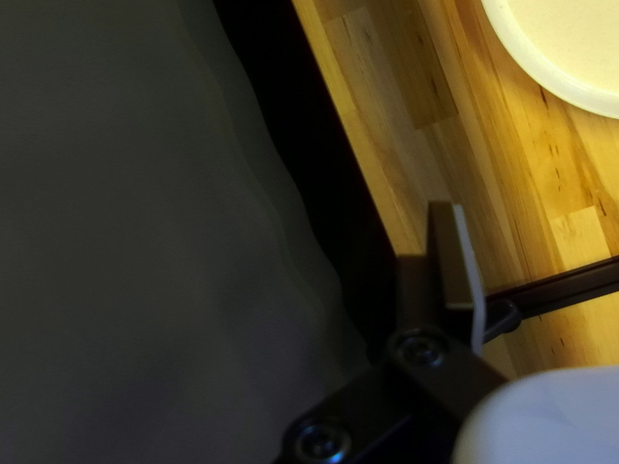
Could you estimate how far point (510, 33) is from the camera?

It's about 434 millimetres away.

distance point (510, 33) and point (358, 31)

Approximately 107 millimetres.

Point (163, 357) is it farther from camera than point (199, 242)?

Nope.

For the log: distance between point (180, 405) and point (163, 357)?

Estimated: 35 millimetres.

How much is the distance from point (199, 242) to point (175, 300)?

The distance is about 59 millimetres.

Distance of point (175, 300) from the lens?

I'd say 474 millimetres.

